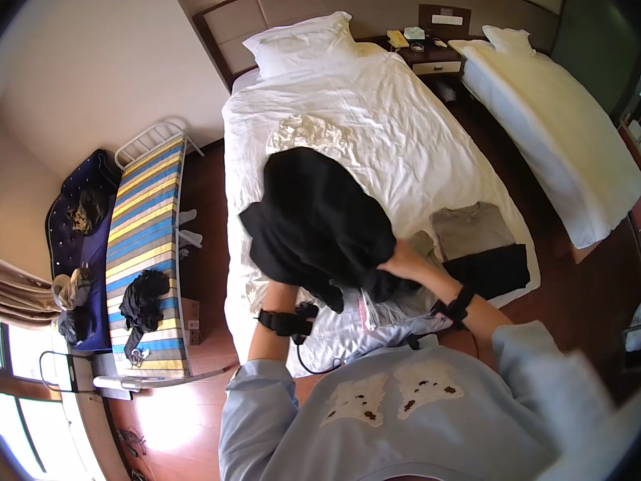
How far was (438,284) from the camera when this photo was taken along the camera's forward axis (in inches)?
14.30

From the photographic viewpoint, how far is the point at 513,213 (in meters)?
0.758

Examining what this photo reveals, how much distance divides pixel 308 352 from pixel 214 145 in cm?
190.3

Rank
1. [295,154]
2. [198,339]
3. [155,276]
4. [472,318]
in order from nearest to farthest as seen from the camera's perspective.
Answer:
[295,154], [472,318], [155,276], [198,339]

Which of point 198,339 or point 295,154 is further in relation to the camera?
point 198,339

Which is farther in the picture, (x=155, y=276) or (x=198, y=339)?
(x=198, y=339)

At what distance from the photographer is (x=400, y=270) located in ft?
1.257

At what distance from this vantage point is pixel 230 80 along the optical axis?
1.499 m

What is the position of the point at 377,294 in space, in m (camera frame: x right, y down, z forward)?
(0.131, 0.126, 0.548)

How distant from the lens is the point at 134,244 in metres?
1.279

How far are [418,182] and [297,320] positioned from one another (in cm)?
79.5

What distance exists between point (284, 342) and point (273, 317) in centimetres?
4.6

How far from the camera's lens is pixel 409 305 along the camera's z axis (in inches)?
25.04

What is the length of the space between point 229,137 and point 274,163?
1156mm

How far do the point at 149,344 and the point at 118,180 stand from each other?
1.602 m

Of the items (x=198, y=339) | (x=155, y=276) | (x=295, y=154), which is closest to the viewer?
(x=295, y=154)

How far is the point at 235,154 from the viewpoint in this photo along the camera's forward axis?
1.168 meters

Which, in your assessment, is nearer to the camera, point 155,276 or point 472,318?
point 472,318

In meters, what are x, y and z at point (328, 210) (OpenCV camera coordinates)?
(0.010, -0.034, 0.285)

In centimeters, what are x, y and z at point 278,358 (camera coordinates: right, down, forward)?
(-6.3, 17.7, 33.6)

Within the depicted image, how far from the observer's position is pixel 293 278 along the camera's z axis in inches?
13.56

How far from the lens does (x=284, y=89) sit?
1.272 metres

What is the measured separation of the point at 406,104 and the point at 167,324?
5.611 ft
